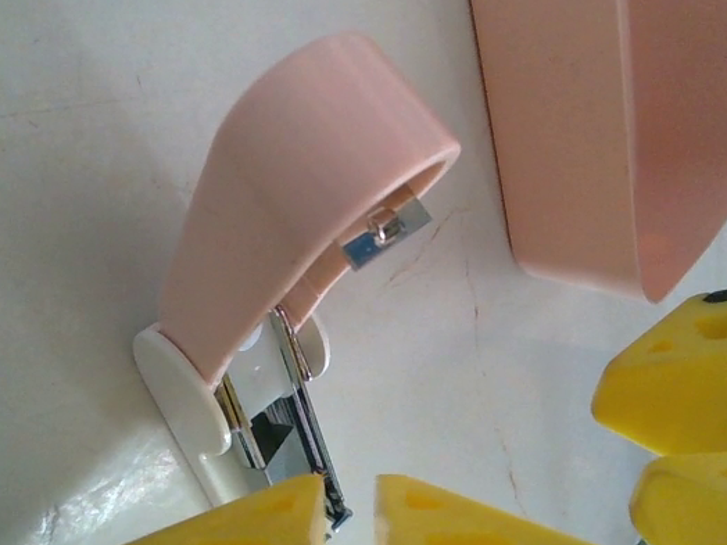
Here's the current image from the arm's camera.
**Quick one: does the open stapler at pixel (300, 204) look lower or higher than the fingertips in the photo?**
higher

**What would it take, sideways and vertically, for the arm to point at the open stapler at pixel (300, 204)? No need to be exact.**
0 cm left / 6 cm up

